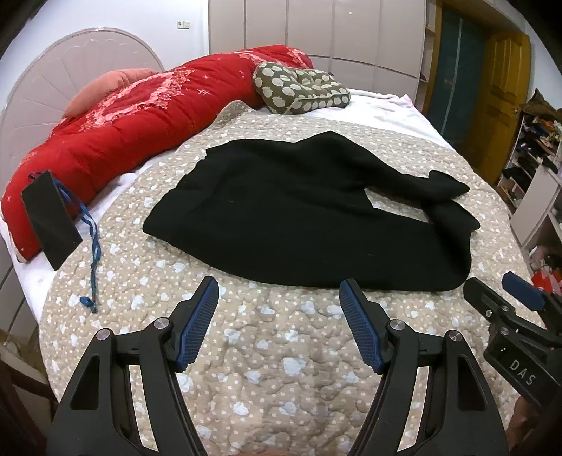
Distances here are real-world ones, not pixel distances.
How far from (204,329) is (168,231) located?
0.168 meters

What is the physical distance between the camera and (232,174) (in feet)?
1.045

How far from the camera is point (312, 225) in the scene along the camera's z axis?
25.0cm

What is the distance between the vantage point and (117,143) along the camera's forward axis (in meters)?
0.308

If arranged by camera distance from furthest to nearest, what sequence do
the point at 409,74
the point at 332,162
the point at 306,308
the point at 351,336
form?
1. the point at 409,74
2. the point at 332,162
3. the point at 306,308
4. the point at 351,336

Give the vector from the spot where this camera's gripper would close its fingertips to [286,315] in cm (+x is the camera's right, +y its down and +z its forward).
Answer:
(0.8, 4.2, 5.3)

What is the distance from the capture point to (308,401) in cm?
12.8

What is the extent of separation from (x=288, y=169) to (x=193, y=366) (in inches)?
11.25

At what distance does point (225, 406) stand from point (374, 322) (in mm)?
137

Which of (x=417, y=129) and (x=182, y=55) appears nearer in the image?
(x=417, y=129)

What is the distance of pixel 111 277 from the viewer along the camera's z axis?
19.7cm

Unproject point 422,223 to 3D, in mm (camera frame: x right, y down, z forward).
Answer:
(208, -10, 263)

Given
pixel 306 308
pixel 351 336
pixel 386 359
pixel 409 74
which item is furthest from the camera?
pixel 409 74

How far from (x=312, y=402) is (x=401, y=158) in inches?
19.14

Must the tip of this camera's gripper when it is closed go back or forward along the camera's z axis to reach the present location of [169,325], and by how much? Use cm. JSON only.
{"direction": "back", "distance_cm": 5.9}

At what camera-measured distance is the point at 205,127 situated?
49.8 centimetres

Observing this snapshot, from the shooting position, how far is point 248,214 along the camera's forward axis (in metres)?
0.259

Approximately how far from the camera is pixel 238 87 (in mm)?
543

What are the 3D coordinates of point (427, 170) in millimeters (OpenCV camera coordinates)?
(332, -133, 386)

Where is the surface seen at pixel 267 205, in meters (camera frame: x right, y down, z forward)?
(-0.013, -0.031, 0.272)

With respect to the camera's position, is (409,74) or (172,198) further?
(409,74)

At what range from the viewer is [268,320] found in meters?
0.180

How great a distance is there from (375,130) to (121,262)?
0.664m

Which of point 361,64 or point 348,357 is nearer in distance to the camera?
point 348,357

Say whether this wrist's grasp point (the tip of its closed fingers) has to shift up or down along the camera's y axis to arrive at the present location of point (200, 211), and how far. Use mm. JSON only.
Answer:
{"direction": "up", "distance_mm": 57}

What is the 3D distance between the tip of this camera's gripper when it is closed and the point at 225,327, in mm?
81

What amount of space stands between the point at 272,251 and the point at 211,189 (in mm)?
133
